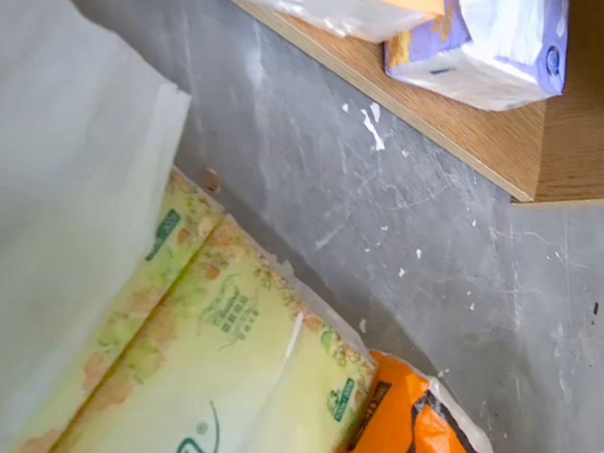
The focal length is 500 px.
Q: How far from the camera would you say the spot at pixel (126, 405) is (inches)? Reply in plain English.
A: The range from the camera to the spot at pixel (126, 405) is 5.6 inches.
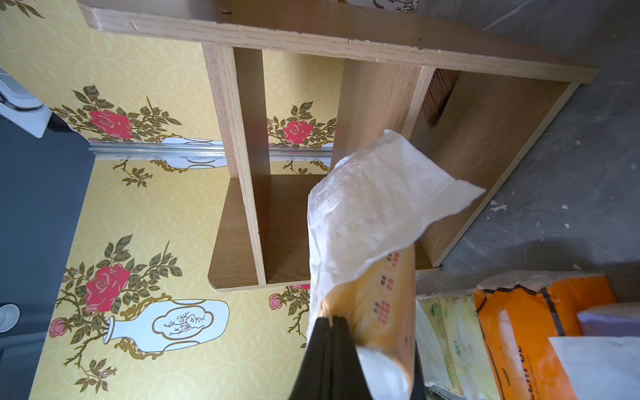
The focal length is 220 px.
Q: How far from the camera would you say the pale yellow pack at (446, 346) is (inches)? Reply in plain English.
A: The range from the camera to the pale yellow pack at (446, 346) is 12.6 inches.
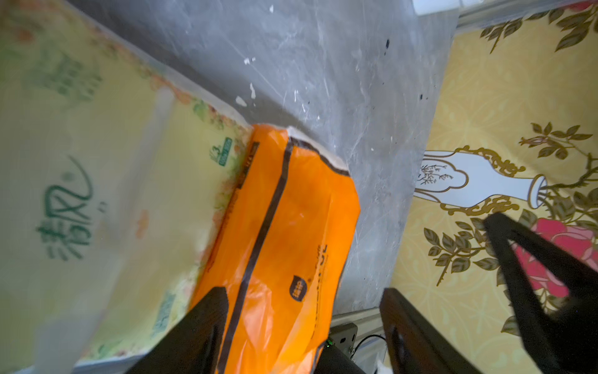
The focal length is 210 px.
Q: How far from the camera would you say the orange pack at (284, 210) is (inches)? Reply in plain English.
A: The range from the camera to the orange pack at (284, 210) is 4.6 inches.
